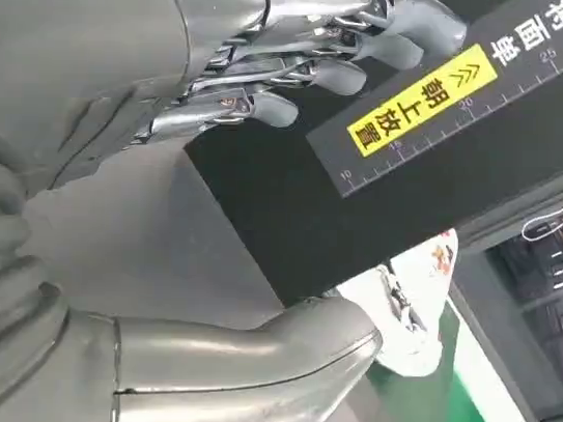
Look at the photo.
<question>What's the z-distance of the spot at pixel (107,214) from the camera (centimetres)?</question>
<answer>In camera coordinates, the spot at pixel (107,214) has a depth of 28.7cm.</answer>
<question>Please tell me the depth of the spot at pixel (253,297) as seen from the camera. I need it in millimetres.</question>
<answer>The z-distance from the camera to the spot at pixel (253,297) is 353mm.</answer>
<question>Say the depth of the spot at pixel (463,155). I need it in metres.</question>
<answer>In camera coordinates, the spot at pixel (463,155) has a depth of 0.276m.</answer>
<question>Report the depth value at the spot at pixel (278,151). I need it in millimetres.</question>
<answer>The depth of the spot at pixel (278,151) is 337mm.</answer>
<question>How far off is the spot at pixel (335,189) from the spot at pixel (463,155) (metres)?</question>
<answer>As the crow flies, the spot at pixel (463,155) to the spot at pixel (335,189) is 0.093m.</answer>
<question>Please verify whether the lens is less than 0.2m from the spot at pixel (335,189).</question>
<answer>No</answer>
